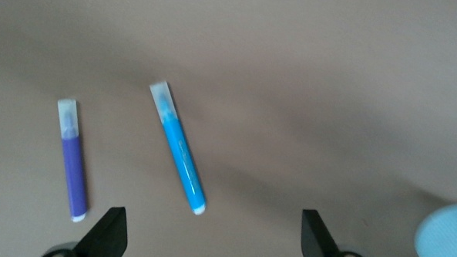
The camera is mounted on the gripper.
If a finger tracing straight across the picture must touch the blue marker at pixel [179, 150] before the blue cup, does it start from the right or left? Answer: left
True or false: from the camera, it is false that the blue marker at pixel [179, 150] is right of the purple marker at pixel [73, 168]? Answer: false
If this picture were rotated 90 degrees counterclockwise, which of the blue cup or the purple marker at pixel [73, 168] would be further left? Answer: the purple marker
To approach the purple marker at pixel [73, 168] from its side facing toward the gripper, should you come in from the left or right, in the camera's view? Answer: right
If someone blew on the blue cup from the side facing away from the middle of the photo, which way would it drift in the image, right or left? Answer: left
